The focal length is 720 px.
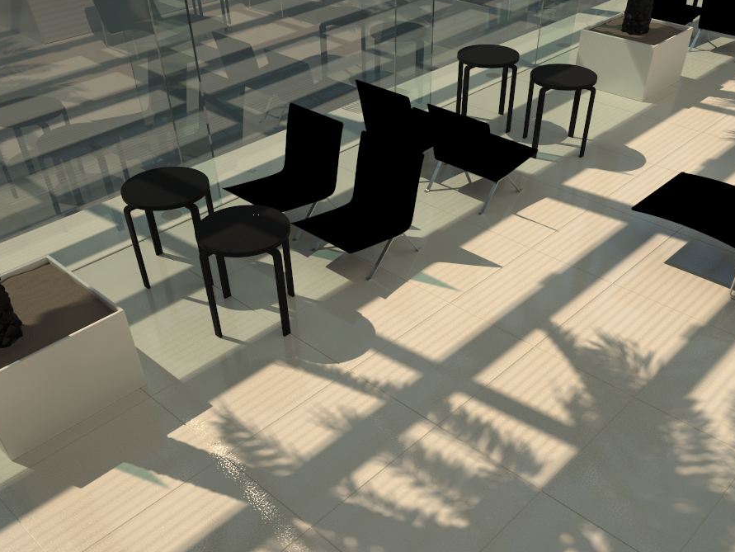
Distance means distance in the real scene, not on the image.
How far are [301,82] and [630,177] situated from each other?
3.46 m

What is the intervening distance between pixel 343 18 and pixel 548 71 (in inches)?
85.7

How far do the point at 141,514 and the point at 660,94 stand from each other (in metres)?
8.22

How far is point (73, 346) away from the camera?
453 centimetres

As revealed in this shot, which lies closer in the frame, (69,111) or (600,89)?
(69,111)

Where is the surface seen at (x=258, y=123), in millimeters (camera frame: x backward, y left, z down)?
(-7245, 1038, -1430)

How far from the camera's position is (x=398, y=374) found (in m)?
5.10

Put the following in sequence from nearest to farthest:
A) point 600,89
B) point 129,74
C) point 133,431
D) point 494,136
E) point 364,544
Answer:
1. point 364,544
2. point 133,431
3. point 129,74
4. point 494,136
5. point 600,89

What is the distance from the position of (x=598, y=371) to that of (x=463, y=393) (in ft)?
3.33

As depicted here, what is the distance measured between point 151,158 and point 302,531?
3.84 m

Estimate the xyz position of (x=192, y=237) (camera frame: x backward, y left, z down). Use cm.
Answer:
(-676, 160, -34)

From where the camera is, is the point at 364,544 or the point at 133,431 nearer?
the point at 364,544

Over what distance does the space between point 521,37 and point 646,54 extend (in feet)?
5.43

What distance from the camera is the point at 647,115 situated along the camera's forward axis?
8925mm

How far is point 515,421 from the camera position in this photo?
15.3 ft

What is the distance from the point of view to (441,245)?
6559mm

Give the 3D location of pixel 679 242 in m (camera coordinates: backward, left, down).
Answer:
(-6.52, -2.79, -0.29)

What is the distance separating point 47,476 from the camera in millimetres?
4369

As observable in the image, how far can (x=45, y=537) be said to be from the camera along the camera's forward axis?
3.98 m

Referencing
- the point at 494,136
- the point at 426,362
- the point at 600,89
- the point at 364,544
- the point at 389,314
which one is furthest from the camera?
the point at 600,89

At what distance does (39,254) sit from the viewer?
6.05 m

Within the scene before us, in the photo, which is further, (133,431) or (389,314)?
(389,314)

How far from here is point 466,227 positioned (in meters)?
6.82
